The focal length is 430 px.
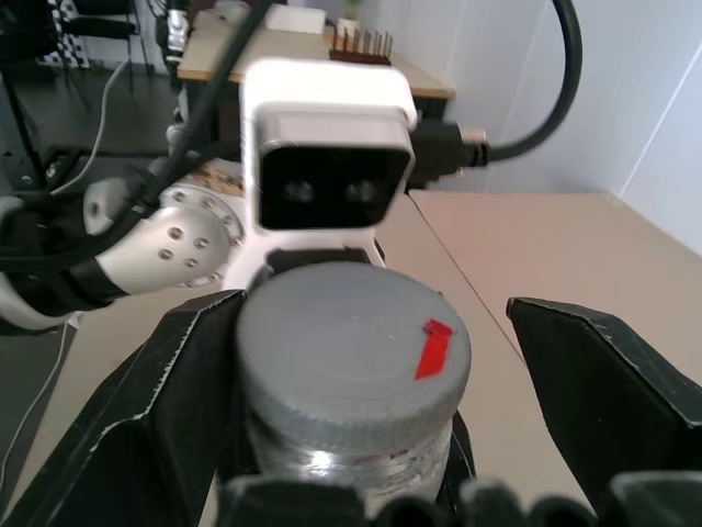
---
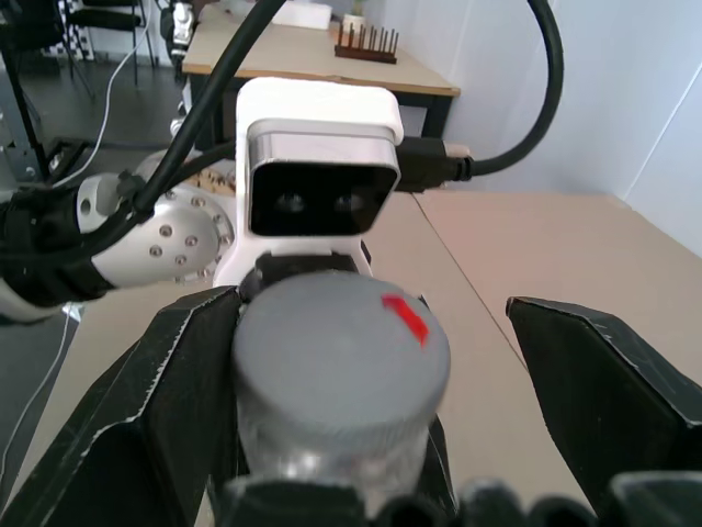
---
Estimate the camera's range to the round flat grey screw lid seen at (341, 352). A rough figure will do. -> 88mm
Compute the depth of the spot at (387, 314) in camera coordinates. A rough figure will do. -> 97mm
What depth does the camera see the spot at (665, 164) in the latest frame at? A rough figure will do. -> 691mm
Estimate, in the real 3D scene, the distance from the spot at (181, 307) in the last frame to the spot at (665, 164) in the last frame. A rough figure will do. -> 839mm
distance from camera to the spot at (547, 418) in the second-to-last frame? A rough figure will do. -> 84mm
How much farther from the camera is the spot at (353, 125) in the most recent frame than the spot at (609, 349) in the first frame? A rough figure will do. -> 47mm
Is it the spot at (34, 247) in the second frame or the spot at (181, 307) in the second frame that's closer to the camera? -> The spot at (181, 307) in the second frame
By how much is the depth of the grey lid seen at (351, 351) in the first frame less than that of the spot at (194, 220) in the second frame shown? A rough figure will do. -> 125mm
